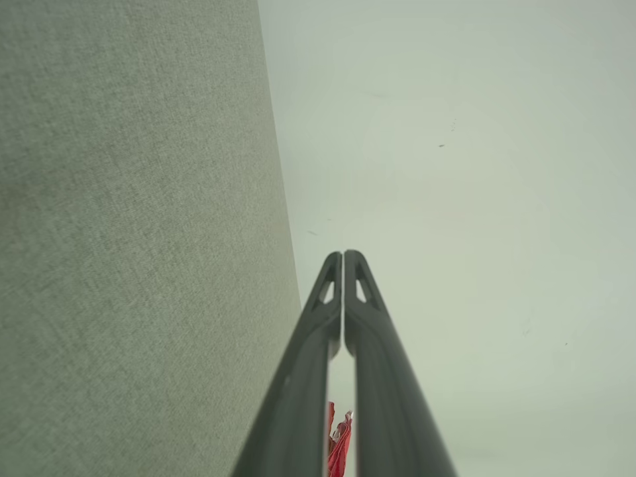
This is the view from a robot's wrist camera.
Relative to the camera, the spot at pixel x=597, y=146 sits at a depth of 0.39 metres.
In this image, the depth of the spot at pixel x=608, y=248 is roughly 0.43 metres.
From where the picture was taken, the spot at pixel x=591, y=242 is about 0.43 metres away.
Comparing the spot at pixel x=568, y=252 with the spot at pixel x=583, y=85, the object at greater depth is the spot at pixel x=568, y=252.
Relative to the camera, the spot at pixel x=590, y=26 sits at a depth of 0.35 metres.
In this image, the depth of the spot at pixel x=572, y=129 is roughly 0.38 metres.
